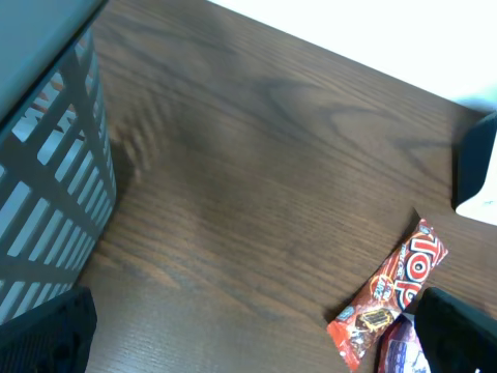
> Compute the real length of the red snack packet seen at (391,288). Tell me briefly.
End to end, the red snack packet seen at (391,288) spans about 162 mm.
